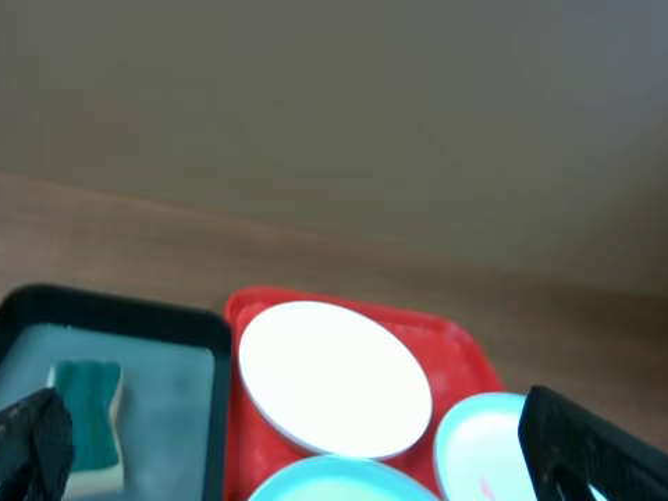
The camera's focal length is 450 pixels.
**Where should a robot be, left or right of the sponge at (86, 380), to push it away from the side edge of the picture it's nearest?**
Left.

**Does dragging the sponge at (86, 380) rightward take it away from the middle of the image?**
No.

